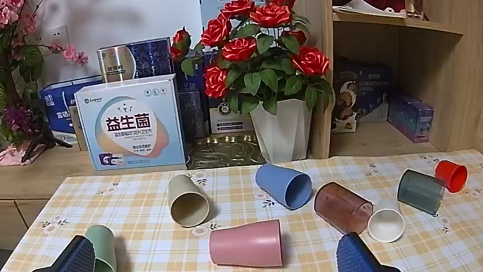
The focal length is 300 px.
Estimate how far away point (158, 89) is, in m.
0.741
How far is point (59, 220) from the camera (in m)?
0.583
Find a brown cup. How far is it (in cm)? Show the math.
Pixel: (336, 205)
Opposite edges: (332, 226), (352, 191)
Size in the image = √((352 - 332)² + (226 - 191)²) = 40 px
Physical size ≈ 6.8 cm
Distance from the camera = focal length · physical size / size in the image = 300 · 6.8 / 40 = 51.0 cm
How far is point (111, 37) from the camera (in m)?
0.958
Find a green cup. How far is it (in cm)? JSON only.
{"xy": [100, 236], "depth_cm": 45.4}
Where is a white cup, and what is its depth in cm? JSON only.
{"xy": [385, 225], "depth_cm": 45.1}
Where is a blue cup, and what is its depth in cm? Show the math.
Pixel: (284, 185)
Opposite edges: (274, 198), (292, 169)
Size in the image = √((292 - 274)² + (198 - 169)²) = 34 px
Physical size ≈ 6.6 cm
Distance from the camera = focal length · physical size / size in the image = 300 · 6.6 / 34 = 58.2 cm
